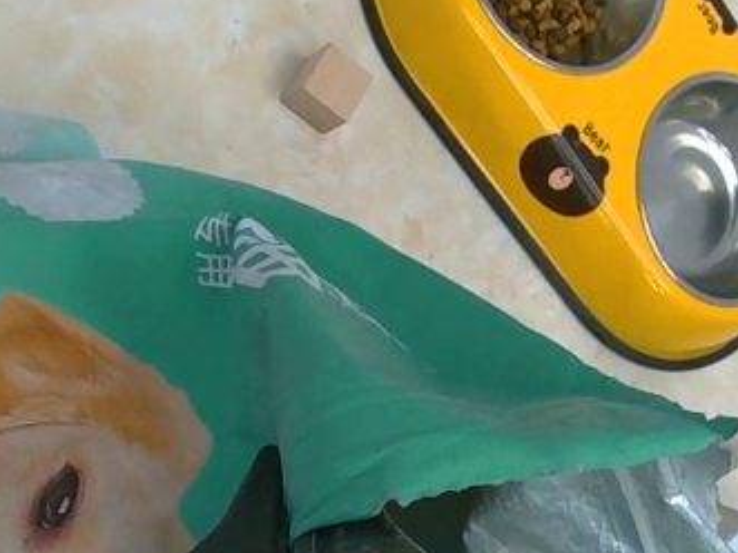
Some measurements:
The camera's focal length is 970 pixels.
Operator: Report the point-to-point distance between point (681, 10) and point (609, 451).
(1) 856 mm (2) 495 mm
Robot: 2
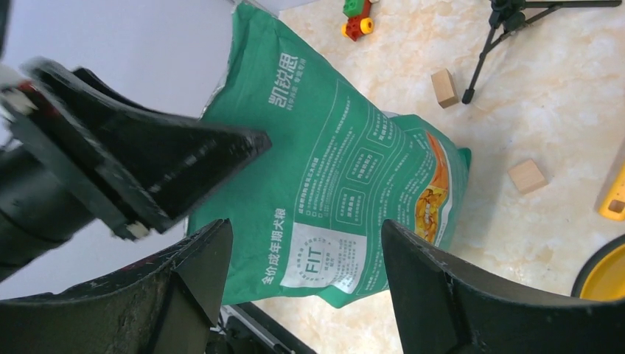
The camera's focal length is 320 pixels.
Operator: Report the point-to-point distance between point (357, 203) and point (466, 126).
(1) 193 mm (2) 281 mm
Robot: 2
